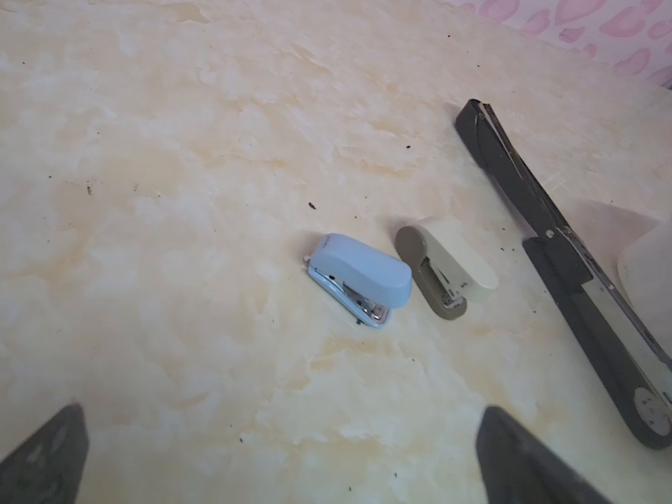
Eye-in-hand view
Input: Suppose wrapping paper unrolled sideways across the frame reached the long black stapler at pixel (x=652, y=390) first and the small cream stapler at pixel (x=454, y=277) second. Which edge, left or right, did it start at?
A) right B) left
Output: A
Input: In this photo, which way should my eyes move to go from the small light-blue stapler at pixel (x=362, y=277) to the long black stapler at pixel (x=652, y=390), right or left?
A) right B) left
Output: A
